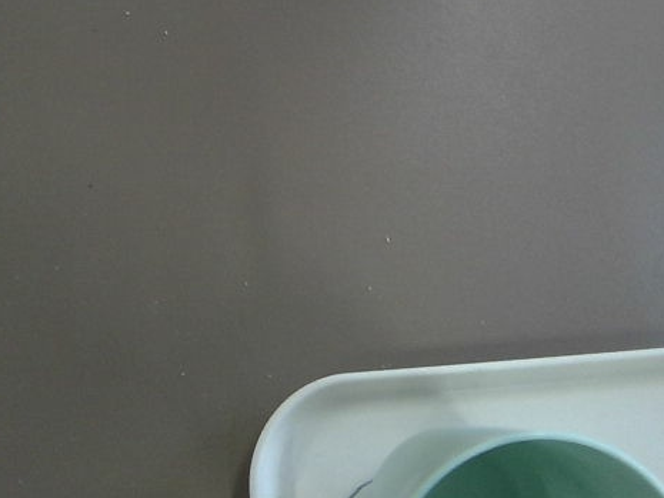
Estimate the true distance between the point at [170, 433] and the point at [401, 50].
176 mm

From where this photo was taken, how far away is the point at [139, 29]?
265 mm

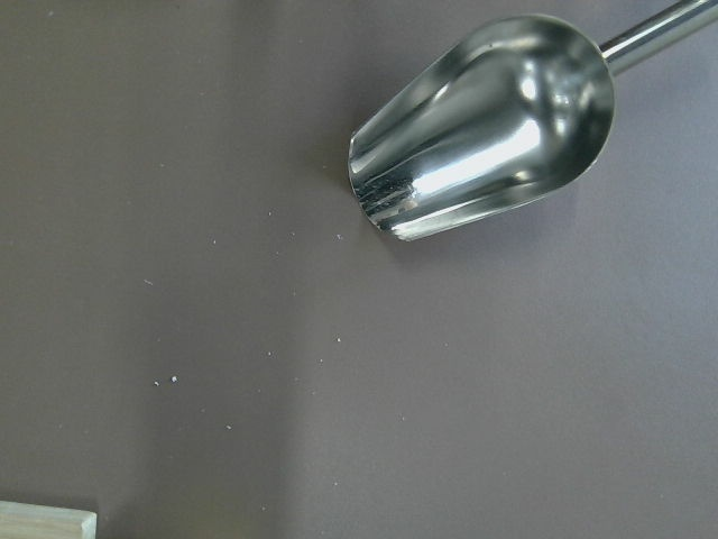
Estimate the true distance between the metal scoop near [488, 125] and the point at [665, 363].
181 mm

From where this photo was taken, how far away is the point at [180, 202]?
315 mm

